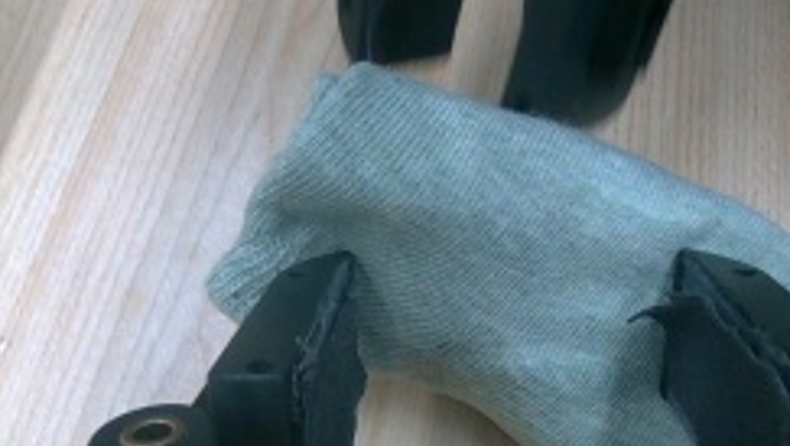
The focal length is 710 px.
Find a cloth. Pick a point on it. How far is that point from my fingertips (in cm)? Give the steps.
Where the fingertips would meet: at (493, 288), depth ≈ 10.8 cm
Cloth: at (515, 229), depth ≈ 9.0 cm
Forward = object depth - fingertip depth = 9.0 - 10.8 = -1.8 cm
Right of the fingertips ≈ 0.2 cm
Down from the fingertips ≈ -0.7 cm
Total distance = √(forward² + right² + down²) = √((-1.8)² + 0.2² + (-0.7)²) = 1.9 cm
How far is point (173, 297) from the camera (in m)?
0.137
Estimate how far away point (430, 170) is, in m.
0.088
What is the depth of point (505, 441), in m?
0.125
